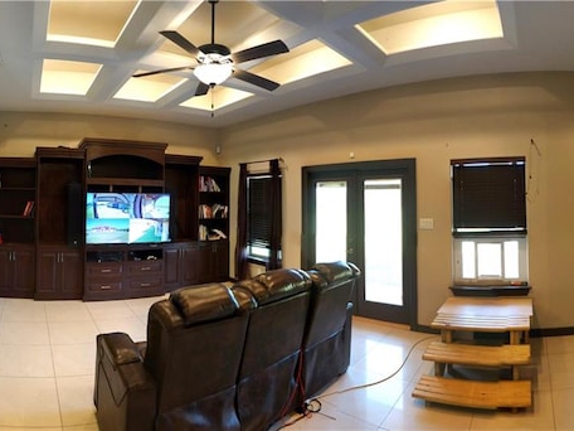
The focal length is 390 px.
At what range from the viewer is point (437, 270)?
4.46 metres

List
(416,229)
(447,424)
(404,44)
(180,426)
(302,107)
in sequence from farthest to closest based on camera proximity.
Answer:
(302,107), (416,229), (404,44), (447,424), (180,426)

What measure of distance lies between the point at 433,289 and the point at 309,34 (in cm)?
306

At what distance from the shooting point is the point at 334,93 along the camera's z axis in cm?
509

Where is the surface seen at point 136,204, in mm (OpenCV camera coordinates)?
(-2312, -165, 6174)

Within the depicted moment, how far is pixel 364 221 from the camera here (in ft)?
16.7

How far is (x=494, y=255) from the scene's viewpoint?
4.33 meters

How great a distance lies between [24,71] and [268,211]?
350cm

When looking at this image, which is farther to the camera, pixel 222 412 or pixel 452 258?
pixel 452 258

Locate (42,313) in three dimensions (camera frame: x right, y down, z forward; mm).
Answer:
(-3181, 1273, 5270)

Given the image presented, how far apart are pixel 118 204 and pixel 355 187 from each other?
141 inches

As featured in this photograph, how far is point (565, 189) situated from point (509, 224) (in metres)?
0.66

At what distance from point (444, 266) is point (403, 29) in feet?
8.49

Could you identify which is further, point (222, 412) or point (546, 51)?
point (546, 51)

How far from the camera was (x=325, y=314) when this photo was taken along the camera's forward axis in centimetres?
297

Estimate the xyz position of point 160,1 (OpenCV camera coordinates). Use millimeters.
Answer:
(-937, -1590, 2968)

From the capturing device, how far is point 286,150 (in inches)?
234

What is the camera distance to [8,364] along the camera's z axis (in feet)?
11.7

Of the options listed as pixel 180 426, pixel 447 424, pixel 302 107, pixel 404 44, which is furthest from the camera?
pixel 302 107

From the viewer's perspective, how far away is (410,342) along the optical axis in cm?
418

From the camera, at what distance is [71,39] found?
3.81 metres

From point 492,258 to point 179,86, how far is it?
14.3 ft

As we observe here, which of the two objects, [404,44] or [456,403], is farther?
[404,44]
